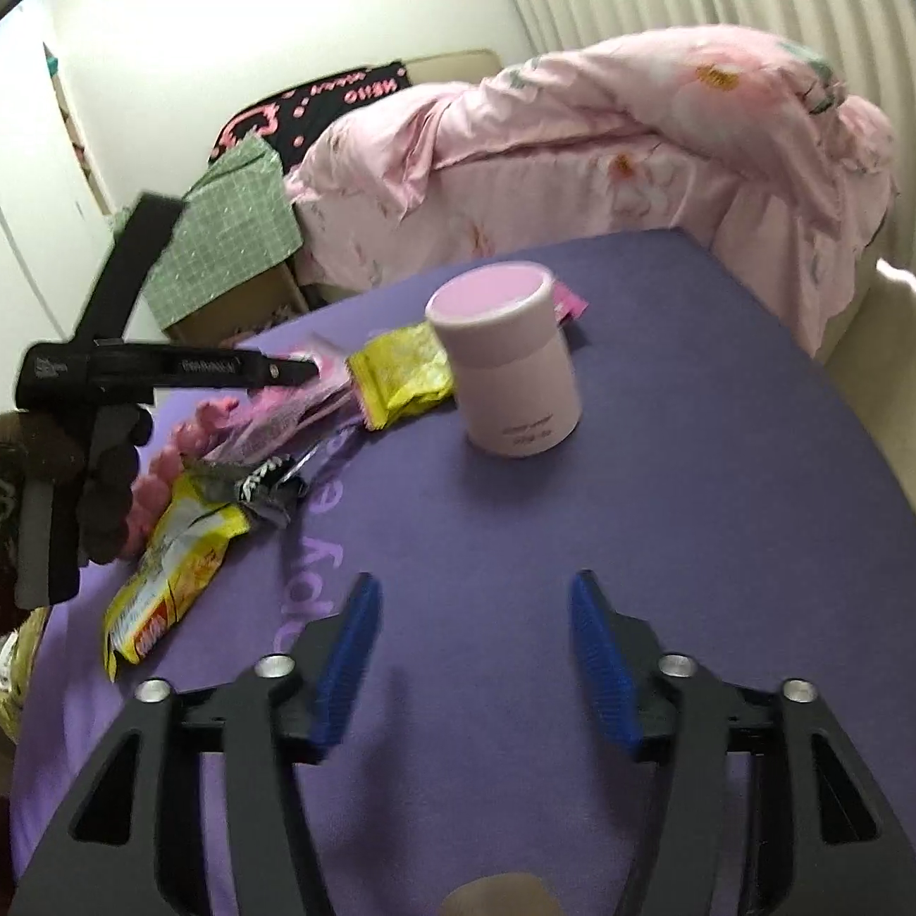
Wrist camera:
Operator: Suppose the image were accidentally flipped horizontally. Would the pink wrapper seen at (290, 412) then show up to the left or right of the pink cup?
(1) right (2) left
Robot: 1
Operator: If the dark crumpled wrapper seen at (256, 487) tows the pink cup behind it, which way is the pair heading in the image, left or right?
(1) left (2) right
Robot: 1
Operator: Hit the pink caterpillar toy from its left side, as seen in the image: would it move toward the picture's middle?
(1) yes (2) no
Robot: 1
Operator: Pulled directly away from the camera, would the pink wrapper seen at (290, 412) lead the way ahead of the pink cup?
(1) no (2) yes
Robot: 2
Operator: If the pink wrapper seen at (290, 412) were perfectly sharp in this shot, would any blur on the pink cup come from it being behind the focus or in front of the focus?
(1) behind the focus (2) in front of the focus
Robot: 2
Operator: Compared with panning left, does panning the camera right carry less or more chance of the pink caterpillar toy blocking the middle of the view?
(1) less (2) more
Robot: 1
